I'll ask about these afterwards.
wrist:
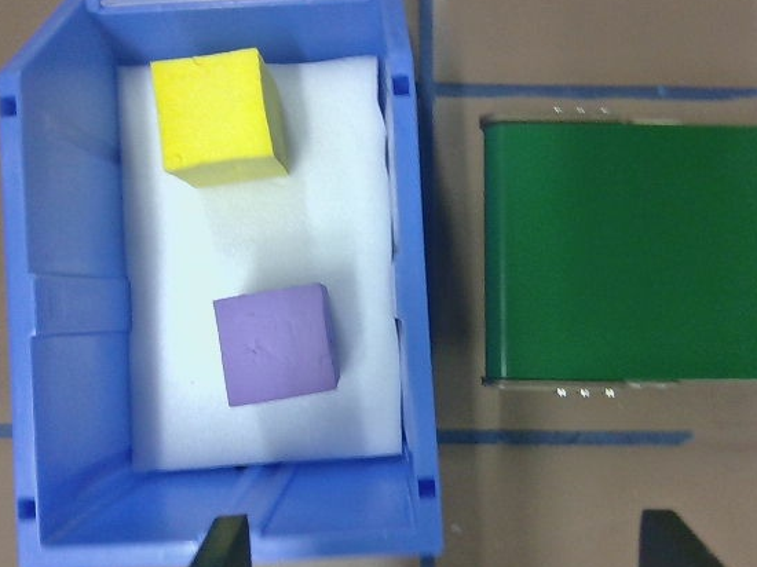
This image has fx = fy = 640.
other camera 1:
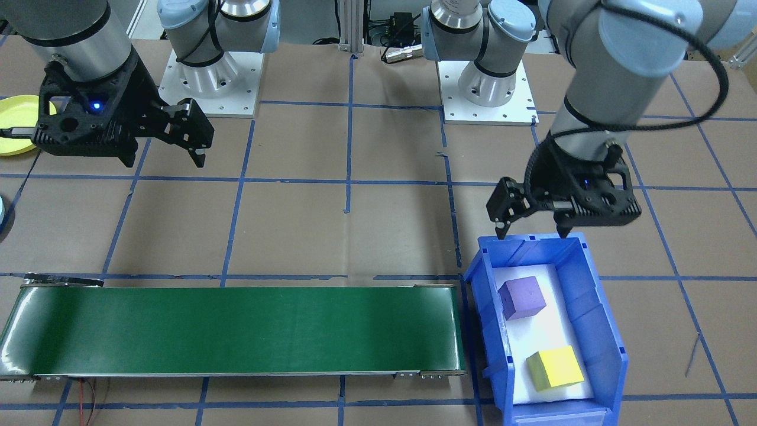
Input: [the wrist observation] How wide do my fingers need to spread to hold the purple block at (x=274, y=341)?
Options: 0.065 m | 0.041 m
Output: 0.065 m
